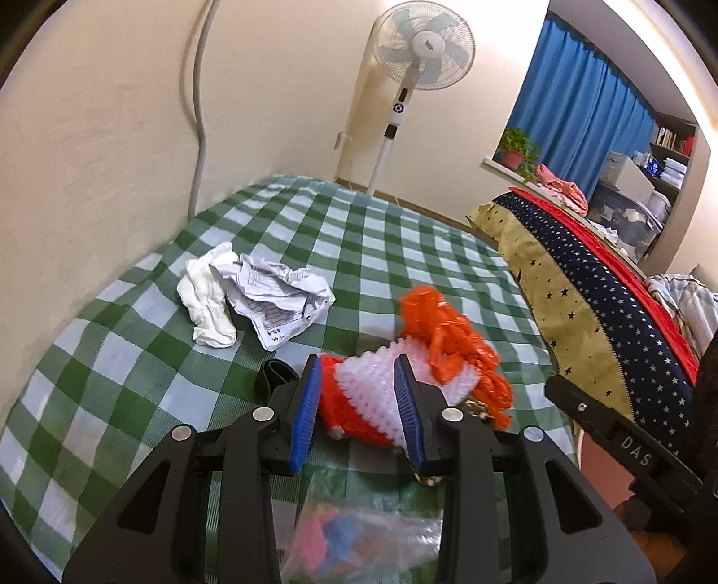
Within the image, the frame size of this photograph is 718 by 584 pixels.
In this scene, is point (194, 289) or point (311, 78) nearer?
point (194, 289)

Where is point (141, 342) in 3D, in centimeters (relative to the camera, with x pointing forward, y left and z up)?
(13.9, 14.5, -3.3)

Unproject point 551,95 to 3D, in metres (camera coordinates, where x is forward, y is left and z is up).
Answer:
(1.358, -1.523, 1.574)

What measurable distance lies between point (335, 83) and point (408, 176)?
0.812 meters

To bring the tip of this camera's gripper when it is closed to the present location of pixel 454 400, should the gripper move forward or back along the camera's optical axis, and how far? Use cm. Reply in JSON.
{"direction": "forward", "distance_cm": 2.7}

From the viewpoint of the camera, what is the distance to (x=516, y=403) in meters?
0.215

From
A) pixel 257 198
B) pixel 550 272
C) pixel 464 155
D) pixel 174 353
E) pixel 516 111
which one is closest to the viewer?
pixel 174 353

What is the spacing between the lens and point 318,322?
22.9cm

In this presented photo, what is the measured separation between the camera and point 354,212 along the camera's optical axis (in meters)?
0.440

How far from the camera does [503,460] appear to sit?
0.060 meters

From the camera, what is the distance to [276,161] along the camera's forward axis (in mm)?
511

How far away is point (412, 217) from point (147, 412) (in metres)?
0.466

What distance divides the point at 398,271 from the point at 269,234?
0.528 feet

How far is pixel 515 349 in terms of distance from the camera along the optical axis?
270 millimetres

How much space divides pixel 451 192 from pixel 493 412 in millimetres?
1474

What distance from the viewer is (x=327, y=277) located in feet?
0.936

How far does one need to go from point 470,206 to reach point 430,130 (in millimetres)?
501

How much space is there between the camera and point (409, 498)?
0.444 feet

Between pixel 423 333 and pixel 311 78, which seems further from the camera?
pixel 311 78

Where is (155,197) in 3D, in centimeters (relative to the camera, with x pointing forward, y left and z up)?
(20.7, 20.3, 9.5)

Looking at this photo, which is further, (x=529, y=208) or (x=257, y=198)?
(x=529, y=208)

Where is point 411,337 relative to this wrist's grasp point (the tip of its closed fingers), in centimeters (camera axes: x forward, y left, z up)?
(4.5, -3.4, 0.6)

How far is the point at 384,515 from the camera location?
0.123 metres

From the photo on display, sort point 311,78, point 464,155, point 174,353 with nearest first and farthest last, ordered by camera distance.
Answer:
point 174,353 < point 311,78 < point 464,155

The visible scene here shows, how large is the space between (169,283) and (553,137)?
254.8cm

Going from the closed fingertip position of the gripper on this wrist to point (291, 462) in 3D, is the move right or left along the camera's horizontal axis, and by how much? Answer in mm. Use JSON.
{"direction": "left", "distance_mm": 18}

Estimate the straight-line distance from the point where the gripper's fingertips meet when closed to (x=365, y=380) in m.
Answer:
0.013
